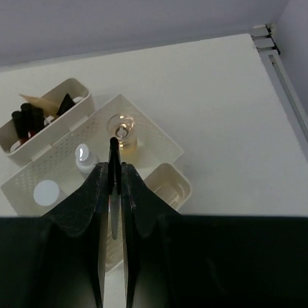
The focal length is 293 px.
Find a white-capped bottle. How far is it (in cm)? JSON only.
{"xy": [46, 191], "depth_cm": 32.4}
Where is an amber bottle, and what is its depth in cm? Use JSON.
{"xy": [122, 131], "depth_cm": 36.1}
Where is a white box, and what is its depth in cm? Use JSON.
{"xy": [161, 134], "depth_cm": 37.1}
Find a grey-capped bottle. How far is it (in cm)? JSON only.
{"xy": [82, 154], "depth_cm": 35.0}
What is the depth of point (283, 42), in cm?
55.1
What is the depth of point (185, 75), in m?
0.52
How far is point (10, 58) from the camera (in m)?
0.57
